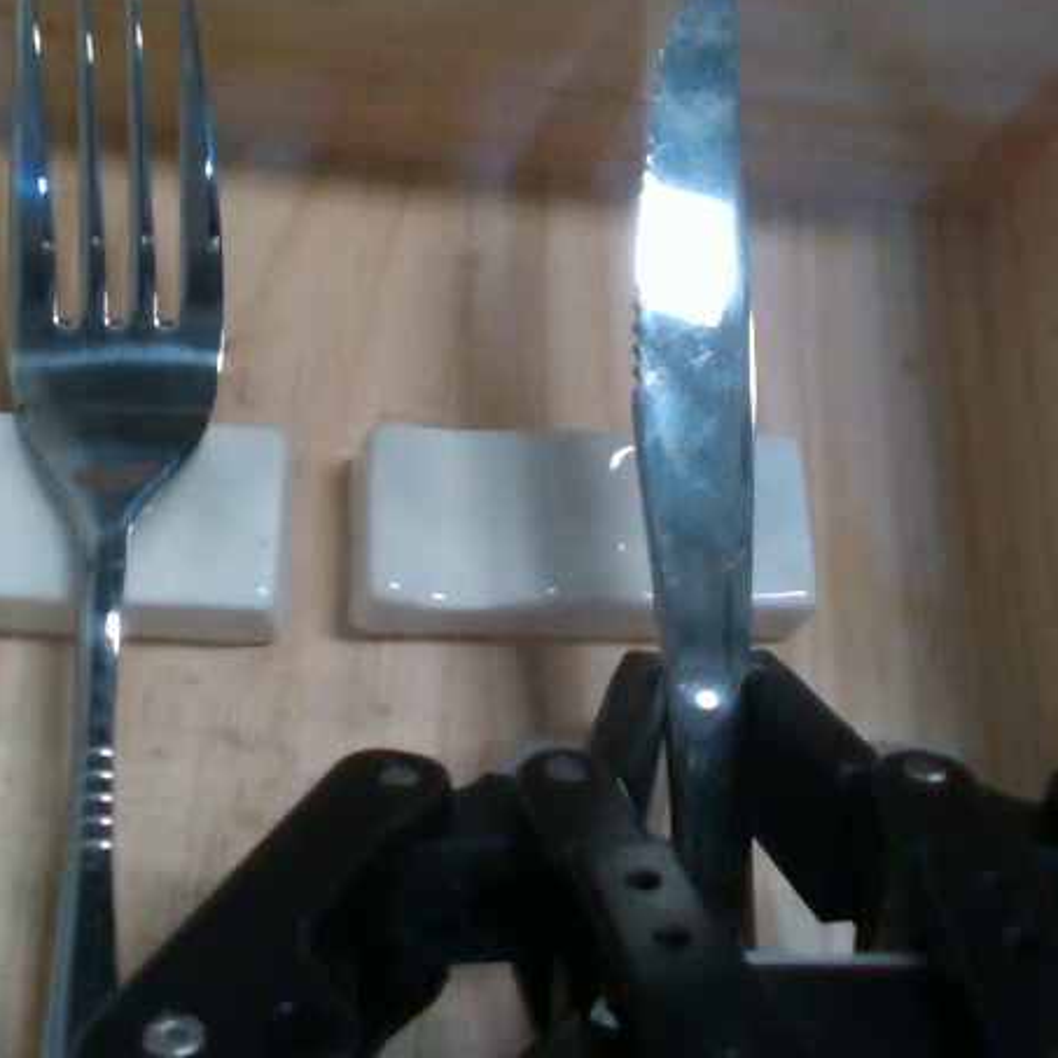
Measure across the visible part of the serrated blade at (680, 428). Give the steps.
Real size ≈ 1.4 cm
Opposite edges: (636, 428), (750, 428)
Size in the image = 750 - 636 = 114 px
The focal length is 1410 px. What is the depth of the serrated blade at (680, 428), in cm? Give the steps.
Distance = focal length * real size / size in the image = 1410 * 1.4 / 114 = 17.3 cm
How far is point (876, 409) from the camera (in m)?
0.261
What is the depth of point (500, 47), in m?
0.239
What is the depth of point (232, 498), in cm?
22.1
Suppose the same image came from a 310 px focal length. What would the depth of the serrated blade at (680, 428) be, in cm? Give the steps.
Distance = focal length * real size / size in the image = 310 * 1.4 / 114 = 3.8 cm
